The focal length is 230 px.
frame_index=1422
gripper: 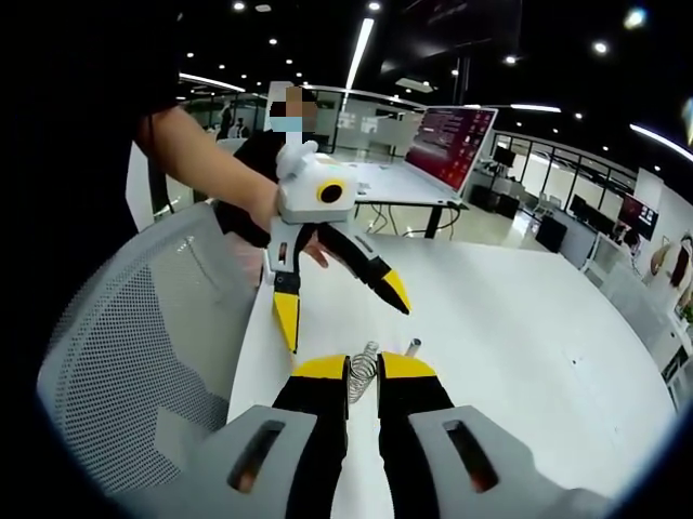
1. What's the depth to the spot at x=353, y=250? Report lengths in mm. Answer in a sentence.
From the viewpoint of this photo, the spot at x=353, y=250 is 248 mm away.
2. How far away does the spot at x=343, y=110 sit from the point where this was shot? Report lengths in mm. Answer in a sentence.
Seen from the camera, the spot at x=343, y=110 lies at a depth of 4832 mm.
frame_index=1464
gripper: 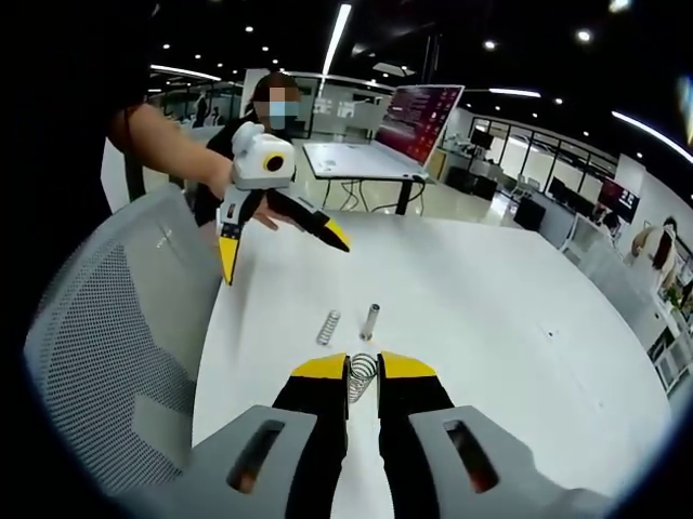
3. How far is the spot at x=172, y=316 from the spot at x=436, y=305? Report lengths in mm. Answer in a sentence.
A straight line from the spot at x=172, y=316 to the spot at x=436, y=305 would be 392 mm long.
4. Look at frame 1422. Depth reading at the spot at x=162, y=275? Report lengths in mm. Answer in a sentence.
The range from the camera to the spot at x=162, y=275 is 186 mm.
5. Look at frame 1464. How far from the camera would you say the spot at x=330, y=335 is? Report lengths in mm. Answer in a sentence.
The estimated depth of the spot at x=330, y=335 from the camera is 280 mm.
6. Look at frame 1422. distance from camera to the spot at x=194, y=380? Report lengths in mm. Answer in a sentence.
Along the camera's viewing axis, the spot at x=194, y=380 is 183 mm out.
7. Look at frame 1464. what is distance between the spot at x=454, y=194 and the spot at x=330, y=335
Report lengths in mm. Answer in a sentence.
As the crow flies, the spot at x=454, y=194 to the spot at x=330, y=335 is 4774 mm.
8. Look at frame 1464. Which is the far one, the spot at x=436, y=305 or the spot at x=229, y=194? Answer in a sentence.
When the spot at x=436, y=305 and the spot at x=229, y=194 are compared by camera distance, the farther is the spot at x=436, y=305.
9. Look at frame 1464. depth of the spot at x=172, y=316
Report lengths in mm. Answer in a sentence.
The spot at x=172, y=316 appears at a camera distance of 211 mm.
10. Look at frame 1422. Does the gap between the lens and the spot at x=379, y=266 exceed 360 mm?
No
